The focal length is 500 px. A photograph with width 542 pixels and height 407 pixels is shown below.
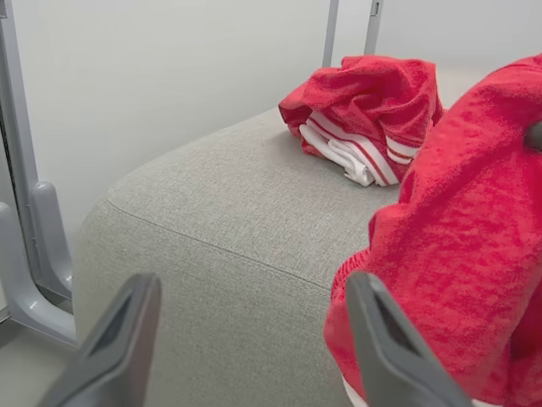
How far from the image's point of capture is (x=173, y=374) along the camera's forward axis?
462 millimetres

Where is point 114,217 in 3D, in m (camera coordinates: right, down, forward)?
(-0.154, 0.014, 0.486)

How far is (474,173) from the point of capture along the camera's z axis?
7.60 inches

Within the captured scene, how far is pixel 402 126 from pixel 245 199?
0.499 feet

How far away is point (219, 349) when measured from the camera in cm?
41.8

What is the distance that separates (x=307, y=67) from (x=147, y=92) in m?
0.69

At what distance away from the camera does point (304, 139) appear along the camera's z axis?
55.8 cm

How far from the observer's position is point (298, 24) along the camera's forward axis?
1355 mm

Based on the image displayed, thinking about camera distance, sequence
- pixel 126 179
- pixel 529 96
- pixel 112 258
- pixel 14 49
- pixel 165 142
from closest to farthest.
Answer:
pixel 529 96
pixel 112 258
pixel 126 179
pixel 14 49
pixel 165 142

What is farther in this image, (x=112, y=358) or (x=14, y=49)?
(x=14, y=49)

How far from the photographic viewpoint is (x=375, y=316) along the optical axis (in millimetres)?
85

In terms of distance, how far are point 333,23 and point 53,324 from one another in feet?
3.90

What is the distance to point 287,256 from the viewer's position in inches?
15.81

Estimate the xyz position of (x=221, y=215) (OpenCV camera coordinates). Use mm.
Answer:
(-45, 11, 447)

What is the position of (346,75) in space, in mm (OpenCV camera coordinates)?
(68, -115, 462)

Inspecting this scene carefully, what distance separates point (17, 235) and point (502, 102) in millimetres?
700

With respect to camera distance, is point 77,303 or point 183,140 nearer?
point 77,303

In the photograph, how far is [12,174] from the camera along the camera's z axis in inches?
28.33

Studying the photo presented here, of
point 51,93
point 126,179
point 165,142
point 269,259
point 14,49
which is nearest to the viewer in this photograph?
point 269,259

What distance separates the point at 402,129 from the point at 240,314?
0.21 metres

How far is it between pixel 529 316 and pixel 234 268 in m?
0.26

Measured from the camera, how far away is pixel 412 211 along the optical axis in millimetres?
183

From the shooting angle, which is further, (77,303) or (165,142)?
(165,142)
